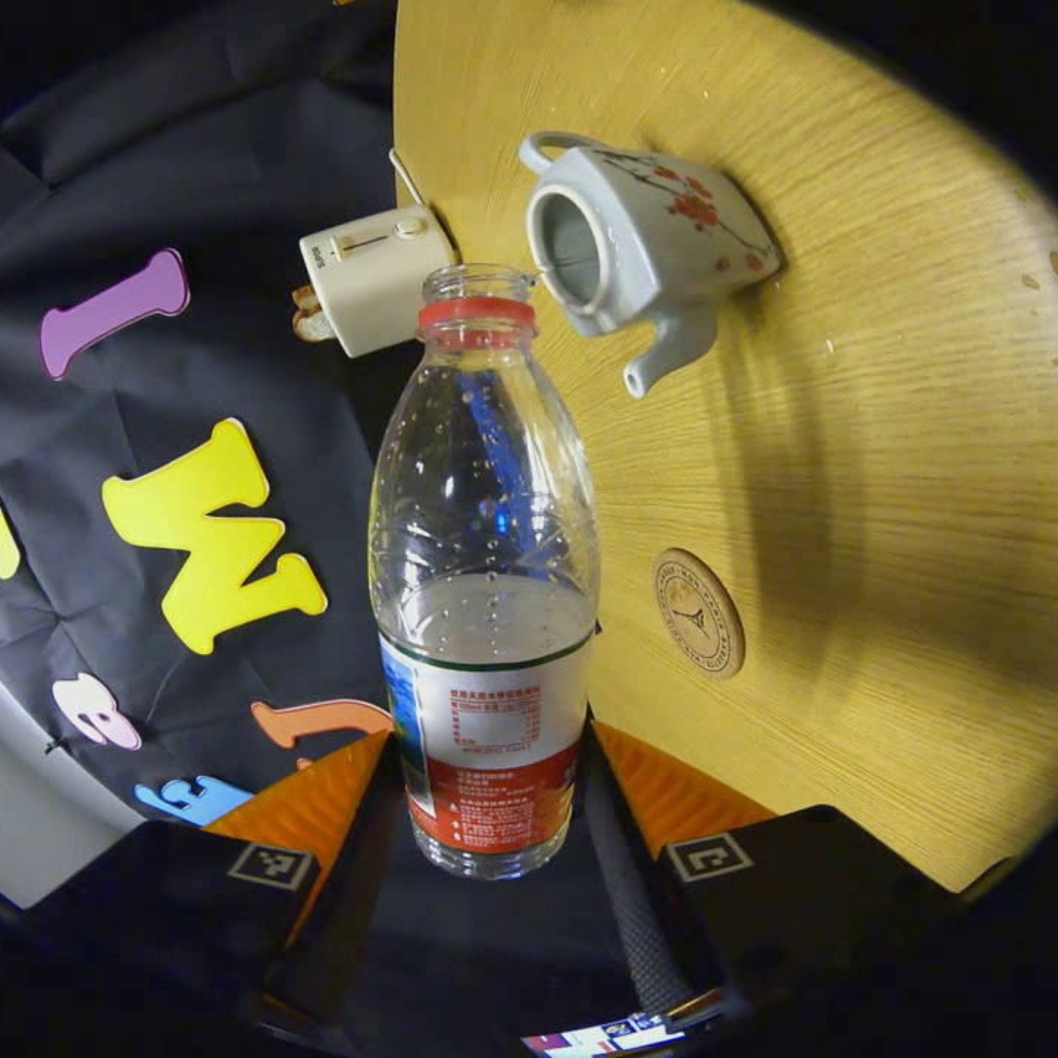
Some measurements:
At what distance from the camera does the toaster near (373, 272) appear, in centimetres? 38.2 centimetres
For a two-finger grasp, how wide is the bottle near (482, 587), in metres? 0.053 metres
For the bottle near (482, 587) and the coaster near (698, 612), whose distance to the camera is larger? the coaster
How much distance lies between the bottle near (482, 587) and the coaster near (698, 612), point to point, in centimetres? 27.1 centimetres
